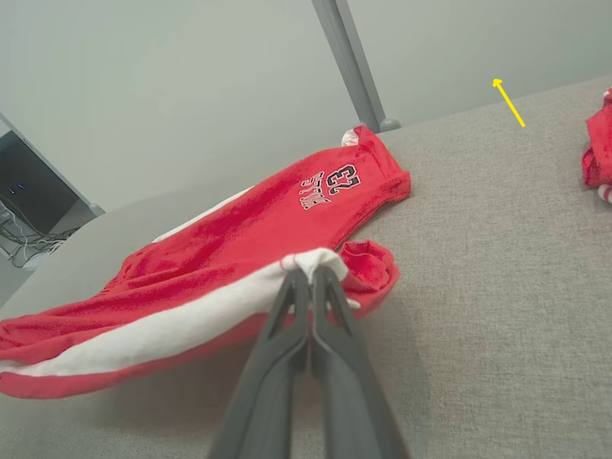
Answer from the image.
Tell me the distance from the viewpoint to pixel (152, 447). 25.7 cm
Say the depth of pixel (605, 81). 36.4 cm
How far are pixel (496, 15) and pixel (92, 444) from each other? 74.8 cm
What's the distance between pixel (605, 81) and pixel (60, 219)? 255.3 cm
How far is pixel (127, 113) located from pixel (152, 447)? 89.8 cm
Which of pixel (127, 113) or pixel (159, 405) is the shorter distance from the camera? pixel (159, 405)
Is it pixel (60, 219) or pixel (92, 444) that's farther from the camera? pixel (60, 219)
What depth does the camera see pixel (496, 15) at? 58.8 cm
